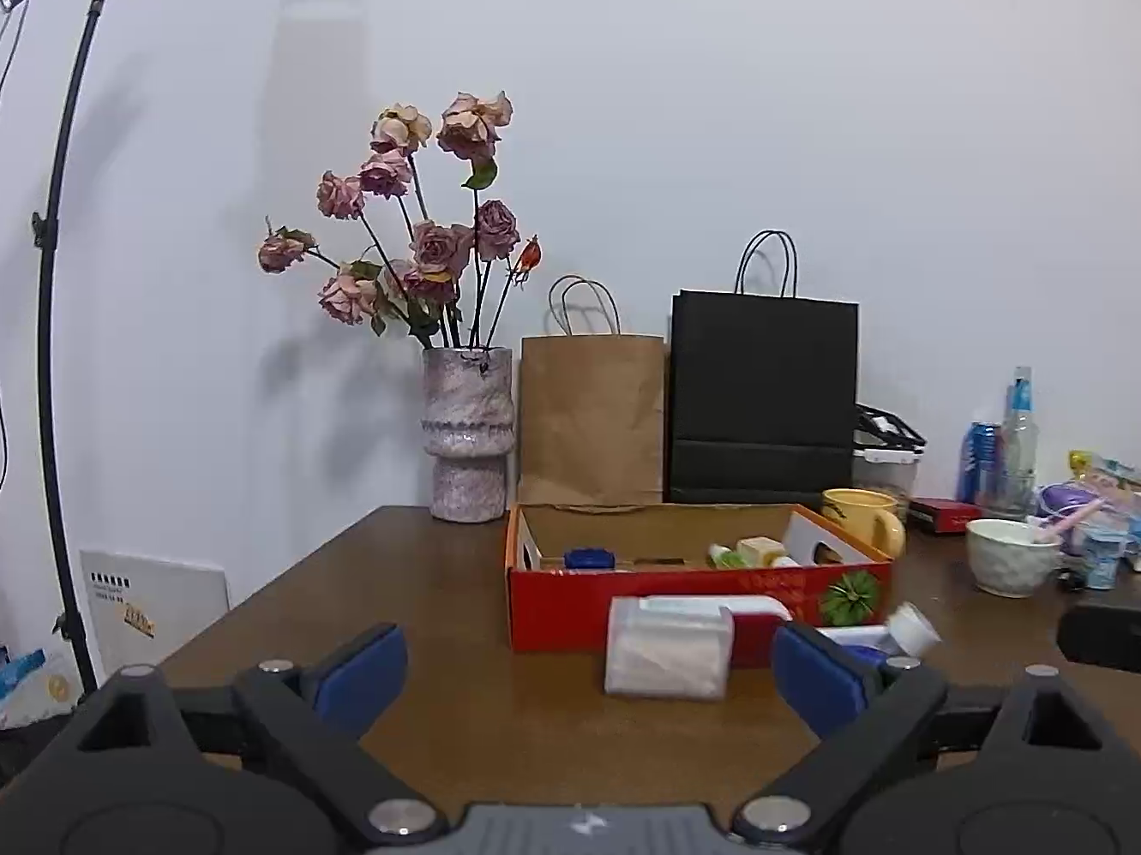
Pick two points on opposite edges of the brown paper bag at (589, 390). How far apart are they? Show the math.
True size ~ 20.8 cm
Edges: (519, 390), (663, 392)
Apparent size = sqrt((663 - 519)**2 + (392 - 390)**2) = 144 px
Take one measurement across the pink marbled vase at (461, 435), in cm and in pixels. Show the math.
True size ~ 12.5 cm
Edges: (423, 435), (514, 435)
Apparent size = 514 - 423 = 91 px
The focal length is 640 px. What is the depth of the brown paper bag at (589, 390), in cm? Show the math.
Depth = focal length * true size / apparent size = 640 * 20.8 / 144 = 92.4 cm
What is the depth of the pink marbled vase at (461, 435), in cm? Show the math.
Depth = focal length * true size / apparent size = 640 * 12.5 / 91 = 87.9 cm
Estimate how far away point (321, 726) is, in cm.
7.7
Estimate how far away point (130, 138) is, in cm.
89.6
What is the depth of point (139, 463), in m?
1.008
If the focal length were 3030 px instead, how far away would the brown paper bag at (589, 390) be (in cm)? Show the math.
Depth = focal length * true size / apparent size = 3030 * 20.8 / 144 = 437.7 cm
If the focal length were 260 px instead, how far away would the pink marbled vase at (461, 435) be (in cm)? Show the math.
Depth = focal length * true size / apparent size = 260 * 12.5 / 91 = 35.7 cm
